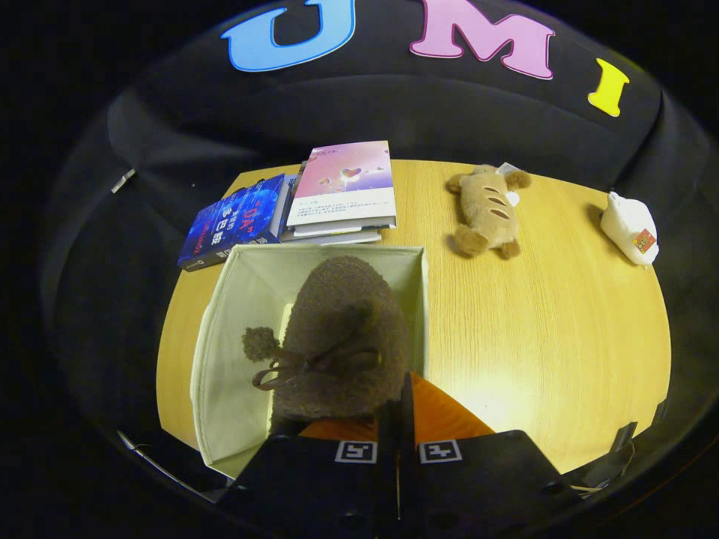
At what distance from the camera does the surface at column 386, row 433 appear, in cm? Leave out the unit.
7.6
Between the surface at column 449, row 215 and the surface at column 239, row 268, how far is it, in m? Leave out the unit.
0.373
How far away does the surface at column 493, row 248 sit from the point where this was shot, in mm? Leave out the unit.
386
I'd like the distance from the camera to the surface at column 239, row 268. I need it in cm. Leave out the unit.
25.3
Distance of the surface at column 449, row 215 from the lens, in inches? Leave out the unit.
17.2
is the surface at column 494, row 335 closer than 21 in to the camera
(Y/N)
Y
